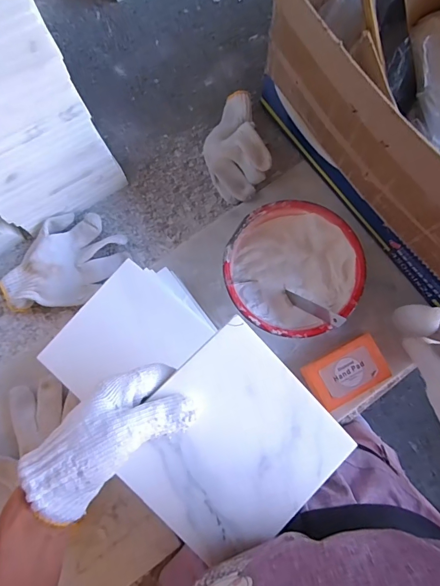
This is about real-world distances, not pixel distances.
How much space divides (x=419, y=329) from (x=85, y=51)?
0.624 meters

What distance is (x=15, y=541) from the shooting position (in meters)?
0.243

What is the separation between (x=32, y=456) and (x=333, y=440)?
23.2 cm

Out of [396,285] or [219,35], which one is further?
[219,35]

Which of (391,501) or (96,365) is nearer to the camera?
(391,501)

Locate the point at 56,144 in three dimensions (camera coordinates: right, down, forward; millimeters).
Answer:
(-175, -159, 401)

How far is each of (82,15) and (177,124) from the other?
0.246 metres

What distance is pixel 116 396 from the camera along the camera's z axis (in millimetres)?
280

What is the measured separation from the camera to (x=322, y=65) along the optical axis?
1.206ft

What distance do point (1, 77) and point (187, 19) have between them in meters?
0.403

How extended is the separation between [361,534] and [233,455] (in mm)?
103

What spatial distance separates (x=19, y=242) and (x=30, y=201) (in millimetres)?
87

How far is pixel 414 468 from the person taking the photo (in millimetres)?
1182

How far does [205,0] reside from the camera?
1.952ft

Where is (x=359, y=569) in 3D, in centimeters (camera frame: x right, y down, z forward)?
(7.8, 15.3, 20.8)

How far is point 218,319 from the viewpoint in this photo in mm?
491

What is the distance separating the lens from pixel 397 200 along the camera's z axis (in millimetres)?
394

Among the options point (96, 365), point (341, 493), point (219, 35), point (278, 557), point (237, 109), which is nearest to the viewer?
point (278, 557)

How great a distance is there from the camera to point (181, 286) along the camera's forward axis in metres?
0.472

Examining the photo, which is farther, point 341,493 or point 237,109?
point 237,109

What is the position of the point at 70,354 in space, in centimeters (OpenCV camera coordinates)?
(-16.3, 6.7, 40.9)

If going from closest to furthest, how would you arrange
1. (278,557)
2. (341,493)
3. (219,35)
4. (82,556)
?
(278,557) < (341,493) < (82,556) < (219,35)

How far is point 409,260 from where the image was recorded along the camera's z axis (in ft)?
1.511
